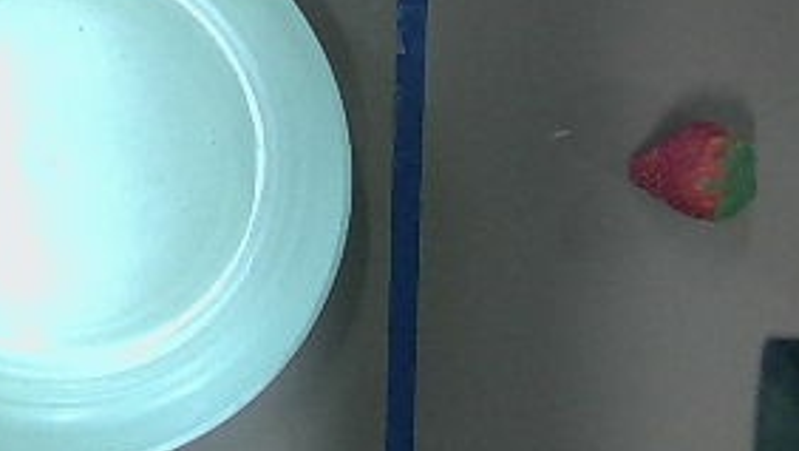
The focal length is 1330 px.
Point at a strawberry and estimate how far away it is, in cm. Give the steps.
Position in the image: (701, 168)
Endpoints: (659, 142), (750, 199)
Span in pixels = √((750 - 659)² + (199 - 142)²) = 107 px
Actual span ≈ 3.3 cm
Distance = focal length · actual span / span in pixels = 1330 · 3.3 / 107 = 41.0 cm
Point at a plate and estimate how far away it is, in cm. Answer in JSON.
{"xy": [41, 137], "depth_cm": 43.3}
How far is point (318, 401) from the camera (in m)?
0.461
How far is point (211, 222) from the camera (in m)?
0.438
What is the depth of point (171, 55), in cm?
42.7
